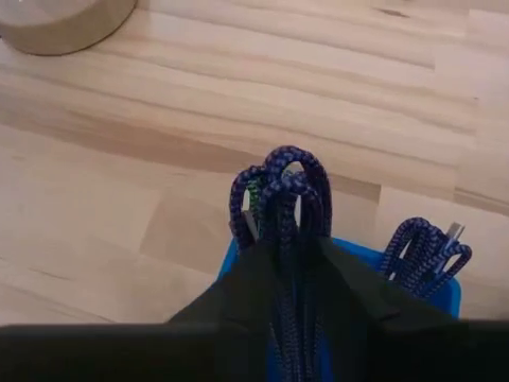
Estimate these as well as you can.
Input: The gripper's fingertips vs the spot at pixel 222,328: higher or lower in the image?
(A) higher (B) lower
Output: A
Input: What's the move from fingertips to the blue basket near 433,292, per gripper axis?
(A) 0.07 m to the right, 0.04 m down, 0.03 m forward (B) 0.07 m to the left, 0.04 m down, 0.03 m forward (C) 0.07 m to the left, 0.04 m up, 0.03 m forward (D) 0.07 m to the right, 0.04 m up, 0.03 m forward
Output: A
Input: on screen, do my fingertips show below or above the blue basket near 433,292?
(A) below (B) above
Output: B
